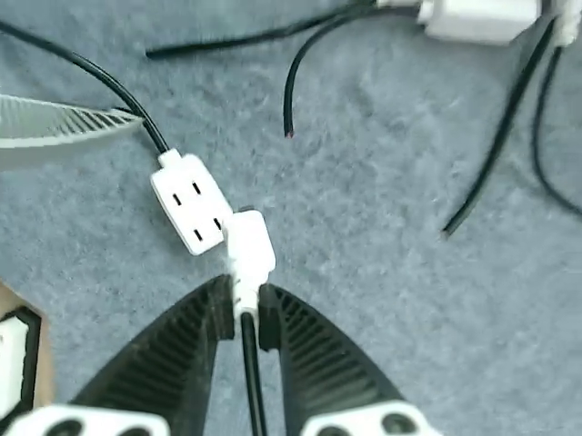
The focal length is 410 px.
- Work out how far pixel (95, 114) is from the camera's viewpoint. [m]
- 0.176 m
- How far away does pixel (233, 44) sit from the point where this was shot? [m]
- 0.237 m
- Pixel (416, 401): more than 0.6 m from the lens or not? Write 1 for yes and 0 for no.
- 0
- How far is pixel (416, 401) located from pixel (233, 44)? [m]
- 0.241 m
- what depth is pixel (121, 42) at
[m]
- 0.242 m
